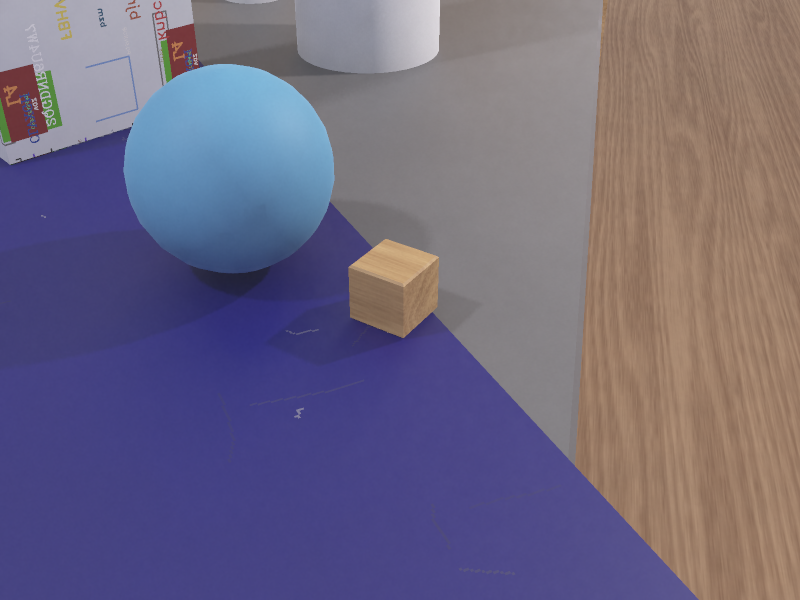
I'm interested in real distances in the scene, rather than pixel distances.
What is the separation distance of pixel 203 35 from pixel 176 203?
0.274m

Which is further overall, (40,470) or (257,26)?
(257,26)

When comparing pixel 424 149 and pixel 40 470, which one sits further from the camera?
pixel 424 149

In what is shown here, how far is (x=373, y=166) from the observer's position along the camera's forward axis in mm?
382

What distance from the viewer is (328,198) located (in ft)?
0.980

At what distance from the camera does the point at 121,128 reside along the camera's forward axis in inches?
15.98

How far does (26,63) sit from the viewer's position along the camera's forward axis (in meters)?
0.365

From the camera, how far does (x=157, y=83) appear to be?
1.342ft

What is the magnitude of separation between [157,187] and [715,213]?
166.2 centimetres

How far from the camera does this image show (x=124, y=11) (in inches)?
15.13

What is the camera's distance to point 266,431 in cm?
24.8

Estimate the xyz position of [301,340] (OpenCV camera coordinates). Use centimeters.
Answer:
(-3.0, 1.2, 28.1)

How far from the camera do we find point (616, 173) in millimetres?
1925

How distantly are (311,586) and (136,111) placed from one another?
0.874 ft

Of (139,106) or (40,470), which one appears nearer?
(40,470)

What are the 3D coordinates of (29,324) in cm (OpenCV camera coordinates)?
(-11.5, 0.8, 28.8)

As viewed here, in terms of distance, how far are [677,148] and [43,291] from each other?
6.219 ft
